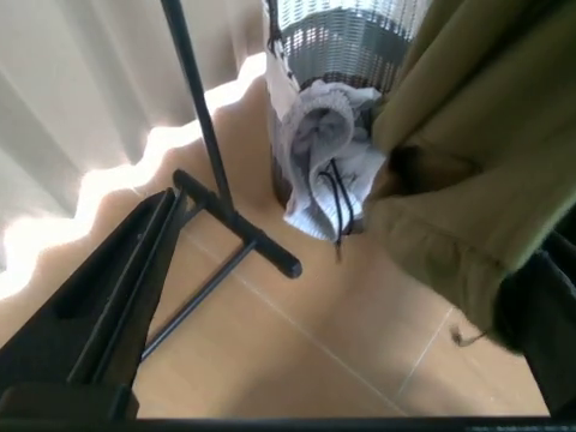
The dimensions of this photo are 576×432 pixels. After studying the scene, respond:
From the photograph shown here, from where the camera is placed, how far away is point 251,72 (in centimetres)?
112.3

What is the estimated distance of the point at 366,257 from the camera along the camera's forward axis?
85.5cm

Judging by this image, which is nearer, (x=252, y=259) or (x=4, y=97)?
(x=4, y=97)

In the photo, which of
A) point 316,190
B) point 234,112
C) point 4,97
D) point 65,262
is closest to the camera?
point 316,190

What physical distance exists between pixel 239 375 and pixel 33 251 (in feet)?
1.749

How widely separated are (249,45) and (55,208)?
646 mm

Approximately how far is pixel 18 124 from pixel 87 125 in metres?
0.128

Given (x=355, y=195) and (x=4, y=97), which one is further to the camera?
(x=4, y=97)

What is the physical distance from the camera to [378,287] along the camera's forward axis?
0.823 metres

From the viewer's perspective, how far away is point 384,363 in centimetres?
75.0

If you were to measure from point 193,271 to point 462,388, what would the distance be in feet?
1.918

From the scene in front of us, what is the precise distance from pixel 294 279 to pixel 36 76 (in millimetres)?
609

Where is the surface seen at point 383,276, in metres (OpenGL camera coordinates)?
(0.207, -0.129, -0.834)

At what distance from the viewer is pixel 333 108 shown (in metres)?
0.434

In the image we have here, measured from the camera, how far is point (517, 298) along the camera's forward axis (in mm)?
149

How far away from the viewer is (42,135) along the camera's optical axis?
2.478 feet

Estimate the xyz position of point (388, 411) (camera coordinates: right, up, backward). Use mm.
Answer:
(185, -358, -708)

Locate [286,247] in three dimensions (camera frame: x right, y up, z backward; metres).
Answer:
(-0.002, -0.069, -0.867)

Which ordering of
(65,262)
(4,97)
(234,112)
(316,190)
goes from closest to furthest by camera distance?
(316,190) → (4,97) → (65,262) → (234,112)

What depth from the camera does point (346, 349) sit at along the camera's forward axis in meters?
0.762

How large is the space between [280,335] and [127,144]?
0.562 m

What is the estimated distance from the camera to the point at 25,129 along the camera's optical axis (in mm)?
720
